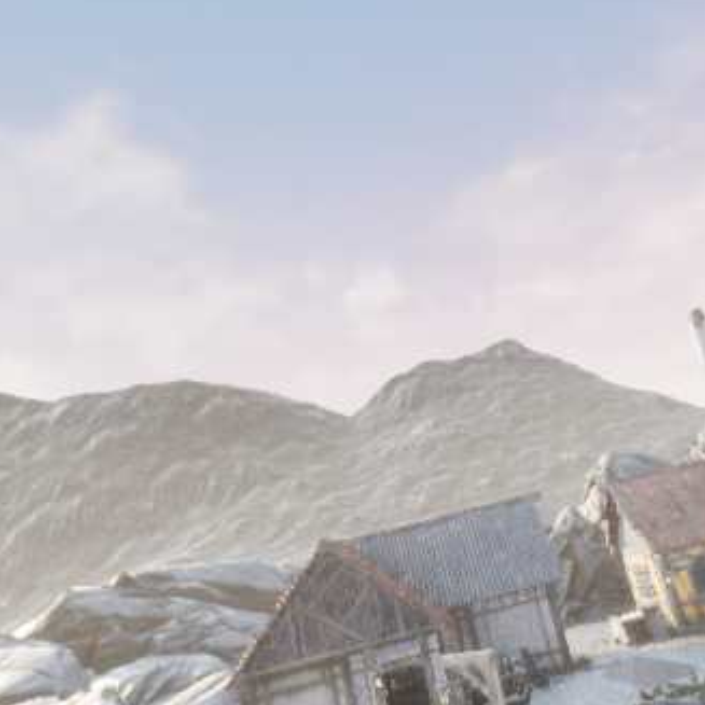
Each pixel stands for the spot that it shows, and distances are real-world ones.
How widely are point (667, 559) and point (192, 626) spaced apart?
22717mm

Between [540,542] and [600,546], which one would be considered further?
[600,546]

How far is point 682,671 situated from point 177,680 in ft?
64.1

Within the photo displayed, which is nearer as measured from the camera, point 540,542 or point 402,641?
point 402,641

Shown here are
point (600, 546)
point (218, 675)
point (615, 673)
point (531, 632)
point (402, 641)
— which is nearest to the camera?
point (402, 641)

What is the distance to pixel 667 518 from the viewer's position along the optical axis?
2550cm

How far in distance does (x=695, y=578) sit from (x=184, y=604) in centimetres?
2503

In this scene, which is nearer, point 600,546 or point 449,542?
point 449,542

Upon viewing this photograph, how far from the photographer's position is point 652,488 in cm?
2679

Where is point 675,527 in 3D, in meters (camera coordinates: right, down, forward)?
(12.51, 6.76, 25.12)

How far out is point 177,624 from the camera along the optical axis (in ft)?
116

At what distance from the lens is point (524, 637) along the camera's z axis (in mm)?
24124

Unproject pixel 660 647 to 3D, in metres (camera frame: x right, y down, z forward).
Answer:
(10.81, 10.30, 22.94)

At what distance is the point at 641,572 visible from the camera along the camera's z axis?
1044 inches

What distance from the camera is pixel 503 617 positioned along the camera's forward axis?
24.4 meters

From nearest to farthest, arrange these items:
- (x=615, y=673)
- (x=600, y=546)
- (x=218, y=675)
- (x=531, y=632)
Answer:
1. (x=615, y=673)
2. (x=531, y=632)
3. (x=218, y=675)
4. (x=600, y=546)

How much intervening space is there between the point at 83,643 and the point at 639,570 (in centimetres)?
2569

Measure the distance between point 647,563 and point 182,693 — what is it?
18.5 meters

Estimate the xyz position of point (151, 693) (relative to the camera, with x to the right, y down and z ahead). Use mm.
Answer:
(-7339, 13069, 28179)

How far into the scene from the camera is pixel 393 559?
85.2ft

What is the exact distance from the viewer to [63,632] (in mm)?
36320

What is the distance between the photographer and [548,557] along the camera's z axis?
24.5 m

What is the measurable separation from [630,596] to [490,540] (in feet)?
36.3
